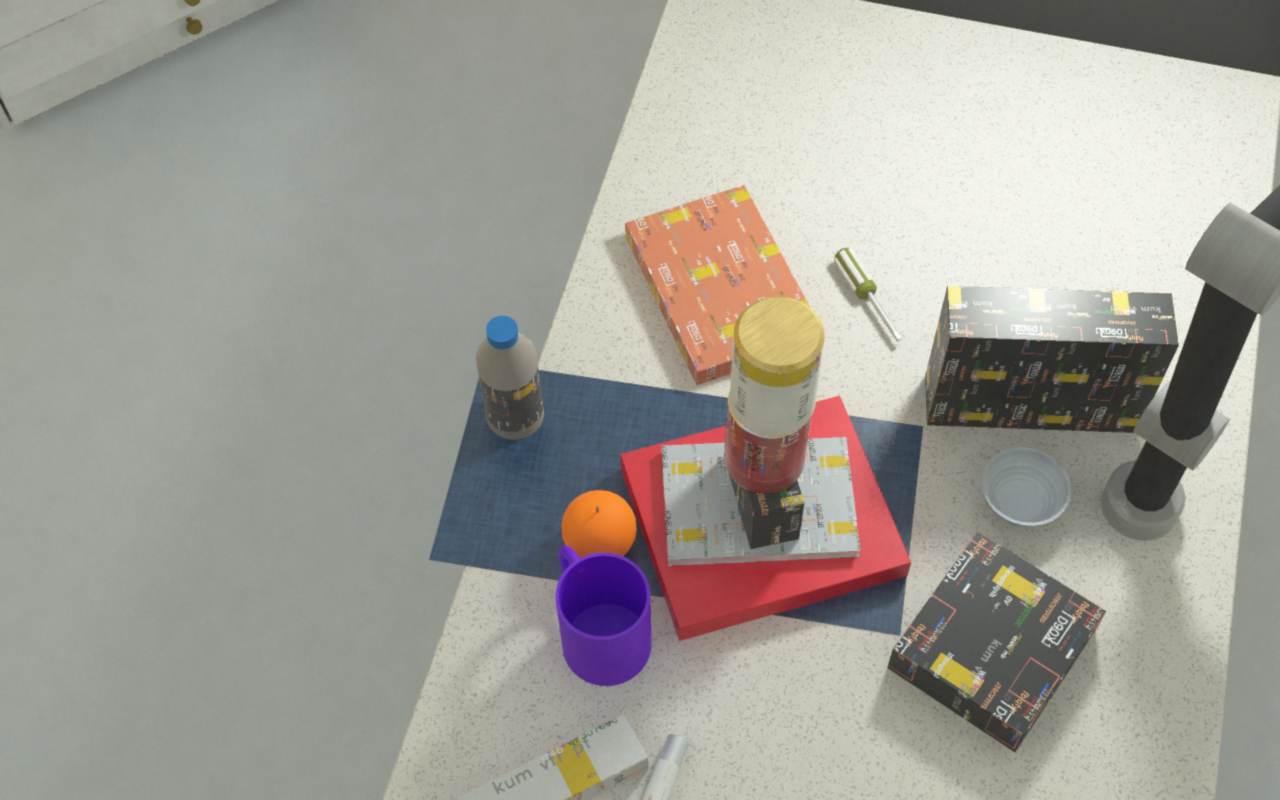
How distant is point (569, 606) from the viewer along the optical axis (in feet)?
5.092

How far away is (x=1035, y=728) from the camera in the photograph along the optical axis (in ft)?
5.012

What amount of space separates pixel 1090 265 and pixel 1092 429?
20.9cm

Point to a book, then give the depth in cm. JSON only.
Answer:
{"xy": [718, 518], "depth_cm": 159.5}

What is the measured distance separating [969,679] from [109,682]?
1.293 m

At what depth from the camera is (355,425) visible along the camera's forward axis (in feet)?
8.158

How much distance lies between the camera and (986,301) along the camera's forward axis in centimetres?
157.5

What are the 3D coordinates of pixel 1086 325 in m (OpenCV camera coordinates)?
(0.418, -0.070, 1.560)

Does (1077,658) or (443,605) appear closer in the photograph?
(1077,658)

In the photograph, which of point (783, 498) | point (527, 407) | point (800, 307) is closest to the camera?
point (800, 307)

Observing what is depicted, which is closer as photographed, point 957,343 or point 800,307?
point 800,307

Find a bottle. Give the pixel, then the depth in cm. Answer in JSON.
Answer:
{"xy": [509, 380], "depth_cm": 159.9}

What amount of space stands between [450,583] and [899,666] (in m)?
0.957

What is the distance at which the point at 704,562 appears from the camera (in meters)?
1.585

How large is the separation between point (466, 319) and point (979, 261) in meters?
1.008

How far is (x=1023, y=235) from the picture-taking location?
1818 millimetres

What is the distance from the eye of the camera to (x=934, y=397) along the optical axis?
164.8 centimetres

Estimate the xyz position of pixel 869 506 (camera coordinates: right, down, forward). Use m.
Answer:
(0.222, 0.103, 1.614)

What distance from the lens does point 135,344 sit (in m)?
2.568
